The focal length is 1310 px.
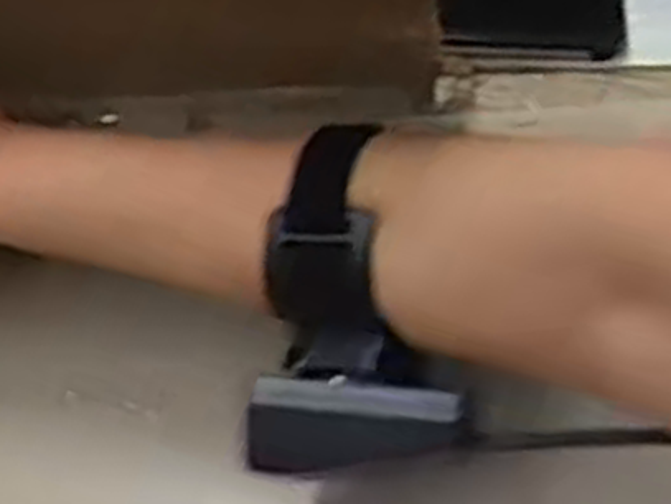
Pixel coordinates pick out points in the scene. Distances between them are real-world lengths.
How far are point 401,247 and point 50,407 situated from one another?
0.633 feet

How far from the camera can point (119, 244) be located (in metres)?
0.435

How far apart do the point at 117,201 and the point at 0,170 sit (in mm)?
44

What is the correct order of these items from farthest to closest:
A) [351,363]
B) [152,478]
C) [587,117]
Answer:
1. [587,117]
2. [152,478]
3. [351,363]

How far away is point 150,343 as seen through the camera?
505mm

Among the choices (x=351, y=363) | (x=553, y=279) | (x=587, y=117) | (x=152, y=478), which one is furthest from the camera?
(x=587, y=117)

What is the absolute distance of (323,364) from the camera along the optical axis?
0.413 m

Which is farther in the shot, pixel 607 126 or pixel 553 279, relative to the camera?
pixel 607 126

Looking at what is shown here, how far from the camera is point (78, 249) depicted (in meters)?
0.443

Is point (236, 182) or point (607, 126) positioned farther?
point (607, 126)

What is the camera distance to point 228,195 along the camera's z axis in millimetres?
415

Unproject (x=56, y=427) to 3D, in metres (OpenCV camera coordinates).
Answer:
(-0.106, 0.067, 0.504)

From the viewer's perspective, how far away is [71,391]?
0.512m

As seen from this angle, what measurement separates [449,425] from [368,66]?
207 mm

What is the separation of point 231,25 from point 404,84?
0.258 ft

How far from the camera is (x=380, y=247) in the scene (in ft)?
1.259

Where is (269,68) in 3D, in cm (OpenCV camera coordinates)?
(-2.9, -8.0, 56.6)

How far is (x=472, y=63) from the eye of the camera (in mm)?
564

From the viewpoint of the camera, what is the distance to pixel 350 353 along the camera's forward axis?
0.409m

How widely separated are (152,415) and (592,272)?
0.199 meters

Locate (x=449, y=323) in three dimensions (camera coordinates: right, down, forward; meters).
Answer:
(0.033, 0.021, 0.386)

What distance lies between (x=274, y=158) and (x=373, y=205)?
1.88 inches
